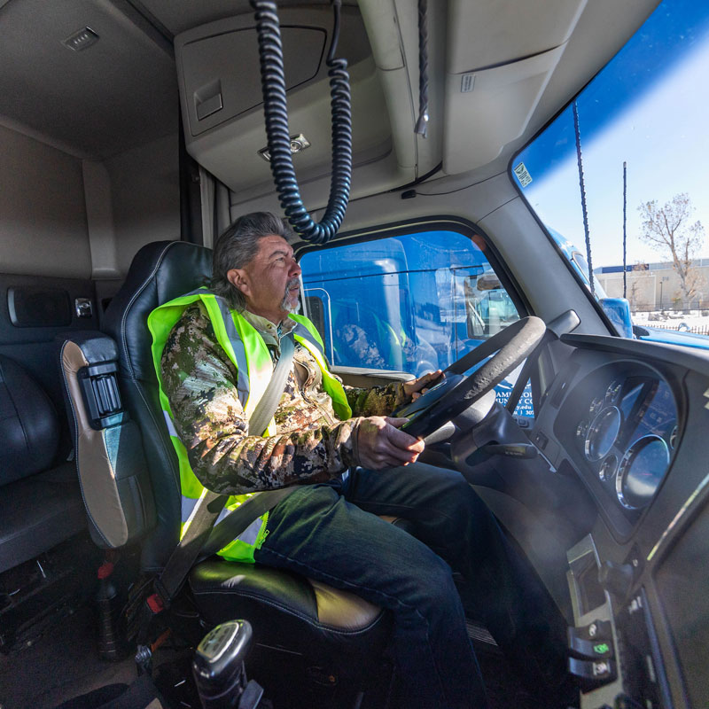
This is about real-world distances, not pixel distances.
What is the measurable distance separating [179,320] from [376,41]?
96 centimetres

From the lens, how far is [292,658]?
1.08m

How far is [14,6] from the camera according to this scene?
150cm

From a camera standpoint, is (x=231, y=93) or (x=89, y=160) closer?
(x=231, y=93)

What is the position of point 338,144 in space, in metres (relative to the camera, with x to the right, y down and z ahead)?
(-0.04, -0.53, 1.04)

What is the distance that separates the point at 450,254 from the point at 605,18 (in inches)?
41.5

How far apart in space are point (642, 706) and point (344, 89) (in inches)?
54.2

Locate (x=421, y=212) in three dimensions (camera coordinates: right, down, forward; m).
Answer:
(0.32, -0.67, 1.97)

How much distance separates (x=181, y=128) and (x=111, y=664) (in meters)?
2.39

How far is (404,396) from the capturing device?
1.60 m

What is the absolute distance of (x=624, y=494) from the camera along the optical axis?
3.31ft

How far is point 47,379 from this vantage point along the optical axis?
89.2 inches

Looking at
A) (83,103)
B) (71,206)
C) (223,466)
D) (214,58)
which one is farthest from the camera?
(71,206)

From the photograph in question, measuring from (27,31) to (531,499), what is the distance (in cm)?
254

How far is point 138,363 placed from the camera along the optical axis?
130 cm

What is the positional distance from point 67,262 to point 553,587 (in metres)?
2.94

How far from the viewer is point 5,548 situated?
150 centimetres

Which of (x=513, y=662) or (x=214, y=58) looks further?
(x=214, y=58)

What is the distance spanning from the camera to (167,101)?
7.18 ft

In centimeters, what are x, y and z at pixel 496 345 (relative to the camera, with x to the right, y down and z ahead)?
(43, -3, 126)

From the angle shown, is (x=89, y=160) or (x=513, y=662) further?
(x=89, y=160)

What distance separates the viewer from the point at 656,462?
93 cm

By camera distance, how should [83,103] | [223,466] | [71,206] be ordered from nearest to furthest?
[223,466] < [83,103] < [71,206]
